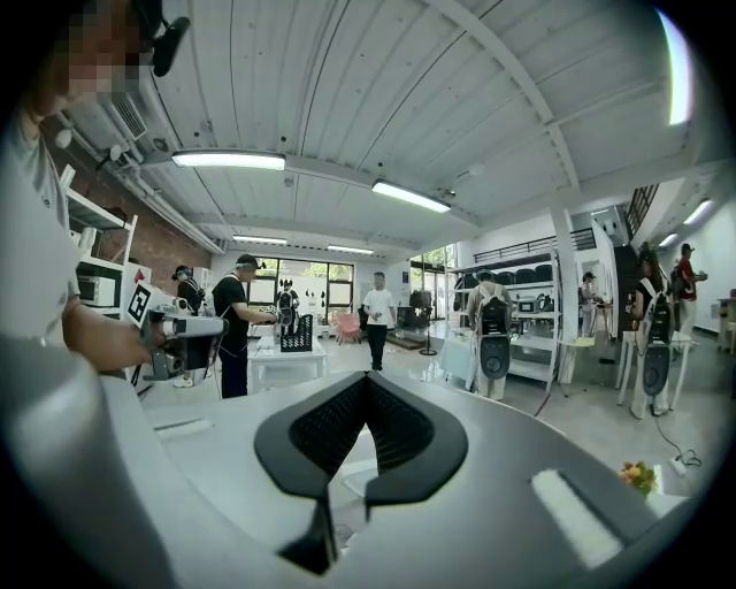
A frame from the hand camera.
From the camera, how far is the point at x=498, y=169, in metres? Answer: roughly 1.70 metres
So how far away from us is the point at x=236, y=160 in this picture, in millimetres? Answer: roughly 1180 millimetres
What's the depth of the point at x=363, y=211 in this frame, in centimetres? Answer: roughly 313 centimetres
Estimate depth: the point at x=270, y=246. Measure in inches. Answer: roughly 184 inches
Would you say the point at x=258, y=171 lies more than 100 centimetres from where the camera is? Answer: yes
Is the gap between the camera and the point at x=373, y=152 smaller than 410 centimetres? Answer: yes
